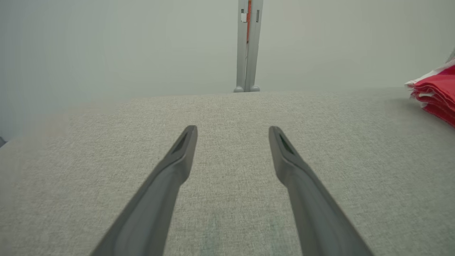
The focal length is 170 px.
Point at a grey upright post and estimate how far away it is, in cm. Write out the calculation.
Location: (248, 46)
Opposite edges: (237, 45), (258, 46)
Apparent size = sqrt((258 - 237)^2 + (46 - 45)^2) = 21 px
Real size: about 7.5 cm
Depth = focal length * real size / apparent size = 170 * 7.5 / 21 = 60.7 cm
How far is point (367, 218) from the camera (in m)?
0.15
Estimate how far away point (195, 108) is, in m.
0.30
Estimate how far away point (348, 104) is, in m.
0.32
